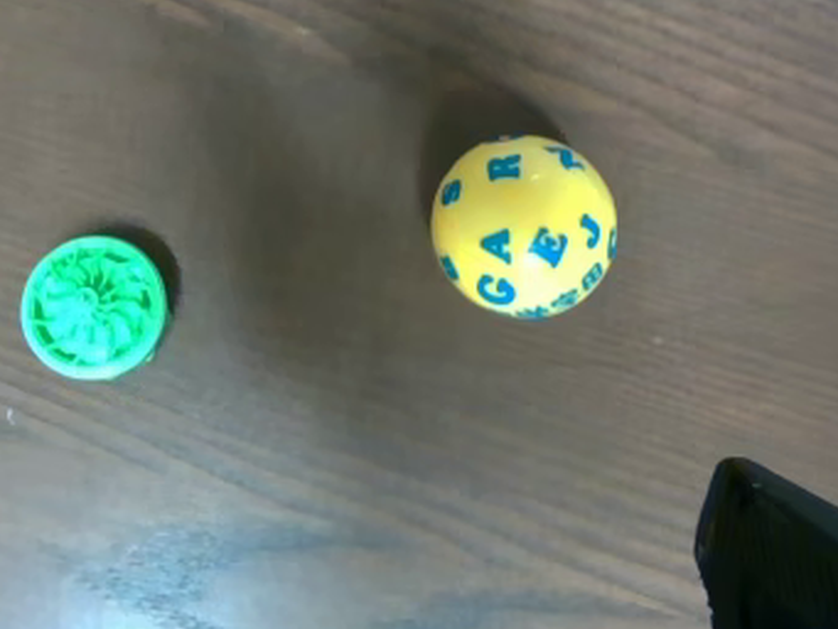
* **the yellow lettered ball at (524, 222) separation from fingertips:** 7.2 in
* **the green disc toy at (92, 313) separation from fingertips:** 8.1 in
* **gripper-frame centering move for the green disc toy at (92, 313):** left: 3.0 in; down: 3.3 in
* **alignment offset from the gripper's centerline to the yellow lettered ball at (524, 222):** right: 2.8 in; down: 1.7 in
